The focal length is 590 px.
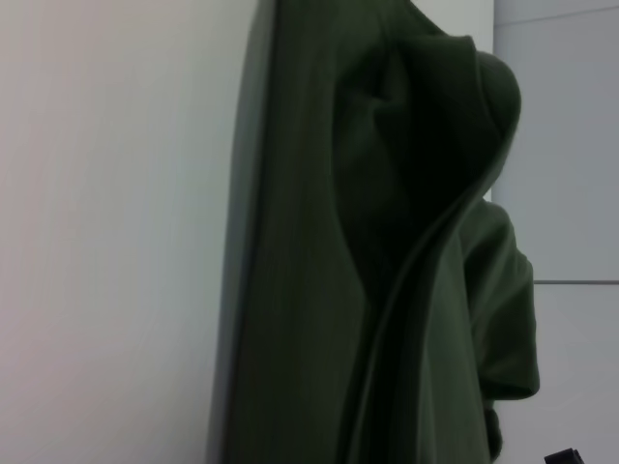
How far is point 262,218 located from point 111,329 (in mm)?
67

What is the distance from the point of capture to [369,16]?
0.20 meters

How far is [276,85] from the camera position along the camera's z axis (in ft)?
0.63

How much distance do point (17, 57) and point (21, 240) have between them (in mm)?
34

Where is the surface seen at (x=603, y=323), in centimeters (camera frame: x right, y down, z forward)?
(36.0, 10.5, 71.5)

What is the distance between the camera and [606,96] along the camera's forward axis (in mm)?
768

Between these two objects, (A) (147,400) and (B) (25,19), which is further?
(A) (147,400)

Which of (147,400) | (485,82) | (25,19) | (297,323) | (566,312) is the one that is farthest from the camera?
(566,312)

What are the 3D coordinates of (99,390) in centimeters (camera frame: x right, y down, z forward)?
(-4.3, 3.3, 12.6)

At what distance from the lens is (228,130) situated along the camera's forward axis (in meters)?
0.17

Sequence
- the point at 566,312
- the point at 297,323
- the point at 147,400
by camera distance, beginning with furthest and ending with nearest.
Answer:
the point at 566,312
the point at 297,323
the point at 147,400

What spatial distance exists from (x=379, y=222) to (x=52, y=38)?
0.12 metres

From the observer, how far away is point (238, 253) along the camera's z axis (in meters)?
0.18

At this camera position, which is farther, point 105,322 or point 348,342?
point 348,342

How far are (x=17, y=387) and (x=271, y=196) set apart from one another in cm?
9.3

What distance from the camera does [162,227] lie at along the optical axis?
14.5 cm

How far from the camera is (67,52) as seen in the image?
12.0 centimetres

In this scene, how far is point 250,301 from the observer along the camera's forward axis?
177 mm

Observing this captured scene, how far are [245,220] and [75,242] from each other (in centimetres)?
6.8

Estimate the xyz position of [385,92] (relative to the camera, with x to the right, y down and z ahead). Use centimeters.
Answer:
(2.9, -5.1, 20.8)

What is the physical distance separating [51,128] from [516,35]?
2.760 feet

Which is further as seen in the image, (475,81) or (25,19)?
(475,81)

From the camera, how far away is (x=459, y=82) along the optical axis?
8.07 inches
